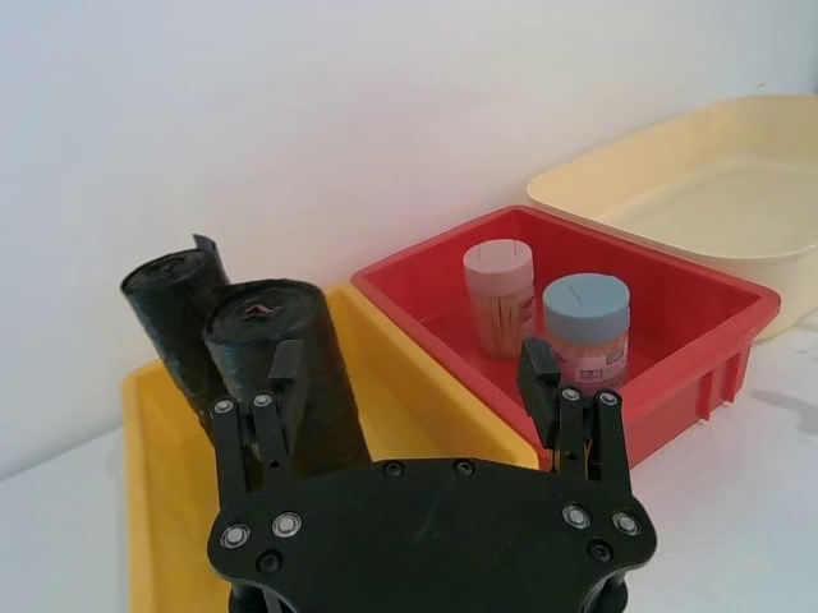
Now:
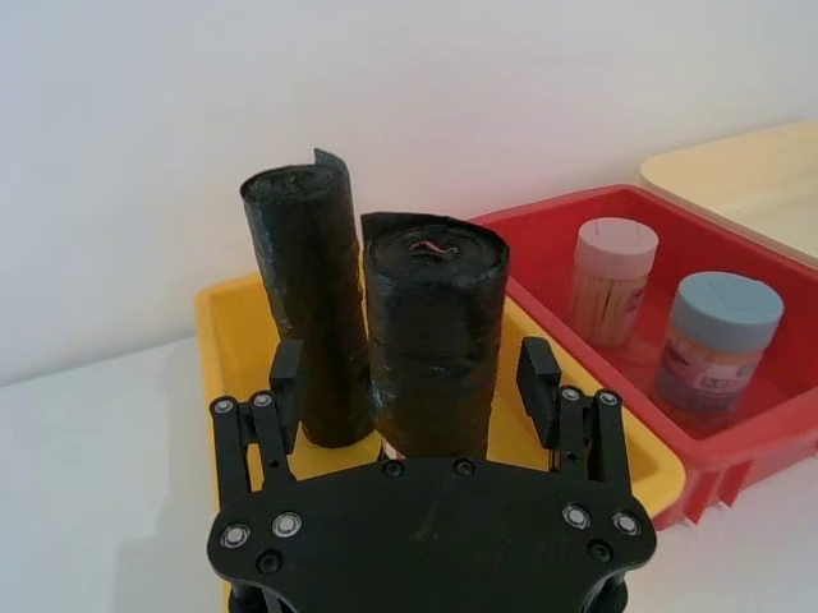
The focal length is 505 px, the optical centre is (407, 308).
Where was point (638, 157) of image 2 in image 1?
[525, 178]
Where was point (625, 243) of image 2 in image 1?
[501, 262]
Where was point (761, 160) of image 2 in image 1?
[642, 158]
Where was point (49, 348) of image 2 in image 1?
out of view
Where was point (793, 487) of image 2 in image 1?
[679, 453]
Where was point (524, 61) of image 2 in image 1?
[395, 115]
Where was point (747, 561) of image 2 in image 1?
hidden
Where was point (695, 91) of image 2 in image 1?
[565, 110]
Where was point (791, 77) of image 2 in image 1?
[650, 83]
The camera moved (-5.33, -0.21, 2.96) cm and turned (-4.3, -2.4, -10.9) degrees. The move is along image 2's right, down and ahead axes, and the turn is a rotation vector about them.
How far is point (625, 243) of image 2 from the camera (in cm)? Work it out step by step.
Same point in image 1: (501, 262)
Lens distortion: small
With the camera's turn undone = (501, 262) rotated by (4.3, 2.4, 10.9) degrees = (535, 244)
Disparity in x = 535 − 625 = -90 px
Pixels from centre = 535 − 407 = 128 px
Depth = (focal length × move right − pixels from centre × move ahead) / disparity = (505 × (-5.33) − 128 × 2.96) / (-90) = (-2691.65 − 378.88) / (-90) = -3070.53 / (-90) = 34.1 cm
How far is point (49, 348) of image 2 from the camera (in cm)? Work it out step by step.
Same point in image 1: out of view, so can't triangulate
Estimated depth ≈ 36.2 cm
